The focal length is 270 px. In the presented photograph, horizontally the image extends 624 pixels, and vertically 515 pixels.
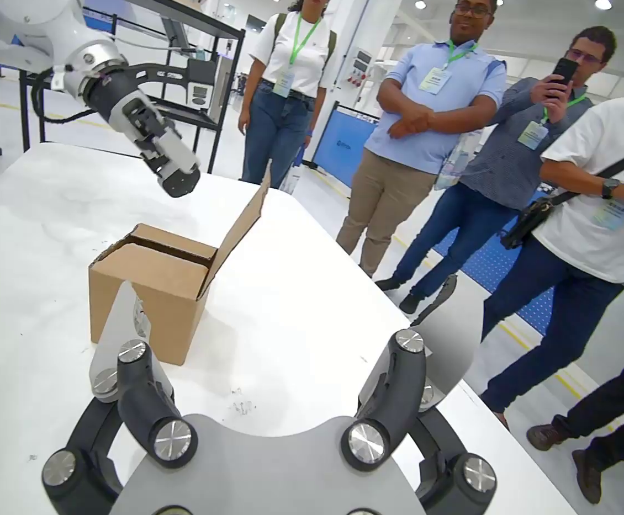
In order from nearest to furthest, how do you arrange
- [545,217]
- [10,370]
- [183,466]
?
[183,466]
[10,370]
[545,217]

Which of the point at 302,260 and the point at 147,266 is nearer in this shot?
the point at 147,266

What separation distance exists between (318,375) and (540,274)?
124.8 centimetres

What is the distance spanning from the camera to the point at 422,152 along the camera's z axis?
1.169 meters

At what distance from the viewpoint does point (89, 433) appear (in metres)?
0.065

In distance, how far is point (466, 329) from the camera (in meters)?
0.082

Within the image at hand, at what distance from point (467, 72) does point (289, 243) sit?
125.4cm

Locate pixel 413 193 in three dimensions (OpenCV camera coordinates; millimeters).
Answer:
(445, -284, 1242)

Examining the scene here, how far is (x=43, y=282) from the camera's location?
0.222m

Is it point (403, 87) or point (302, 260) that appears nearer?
point (302, 260)

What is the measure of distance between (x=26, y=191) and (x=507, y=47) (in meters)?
4.868

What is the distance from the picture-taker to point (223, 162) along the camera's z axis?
2.571m

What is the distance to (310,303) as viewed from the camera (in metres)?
0.369

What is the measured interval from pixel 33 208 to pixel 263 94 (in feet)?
4.665

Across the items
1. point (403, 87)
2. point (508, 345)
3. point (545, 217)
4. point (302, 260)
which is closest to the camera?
point (302, 260)

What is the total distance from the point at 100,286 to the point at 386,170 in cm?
123.9

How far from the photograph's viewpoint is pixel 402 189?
4.052 ft

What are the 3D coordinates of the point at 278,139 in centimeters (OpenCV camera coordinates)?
(-21.9, -69.7, 156.3)

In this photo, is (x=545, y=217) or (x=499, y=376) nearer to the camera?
(x=545, y=217)

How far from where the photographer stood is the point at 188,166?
0.933 ft

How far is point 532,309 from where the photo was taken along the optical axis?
234.5cm

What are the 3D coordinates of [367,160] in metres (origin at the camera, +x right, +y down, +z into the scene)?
(0.248, -0.458, 1.294)

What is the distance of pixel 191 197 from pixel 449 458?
523 mm
